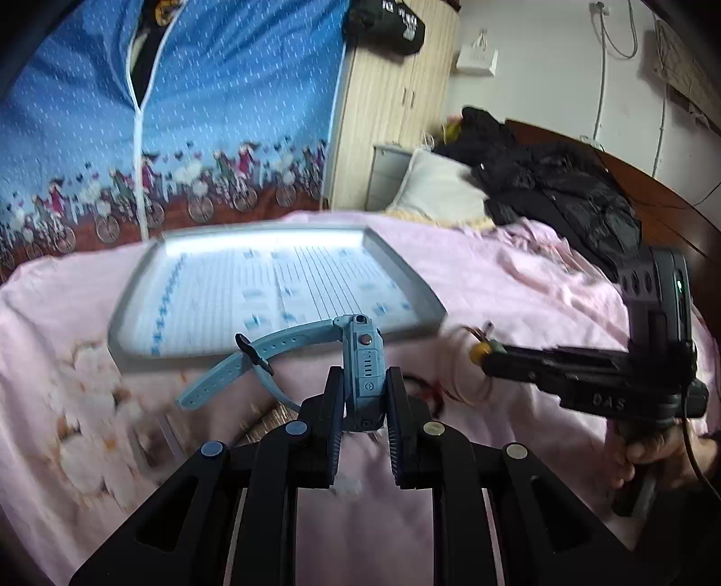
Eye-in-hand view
distance camera the blue watch @ (363, 361)
I need it in millimeters. Just the number.
121
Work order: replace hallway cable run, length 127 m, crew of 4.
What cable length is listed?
The listed cable length is 127 m.
How far is the spot at pixel (330, 338) located from the shallow grey tray @ (408, 289) (millimeters)? Just the number.
221
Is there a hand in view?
Yes, a hand is holding a black device on the right.
500mm — is the pillow @ (440, 189) closer than that to the camera? Answer yes or no.
no
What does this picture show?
A black gripper holds a light blue watch above a pink bed with a shallow tray on it, while a hand holds a second black gripper at the right.
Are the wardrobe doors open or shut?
Shut
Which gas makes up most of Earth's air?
Nitrogen
what depth is the blue printed fabric wardrobe @ (203, 113) at
I need it in millimeters. Just the number.
624
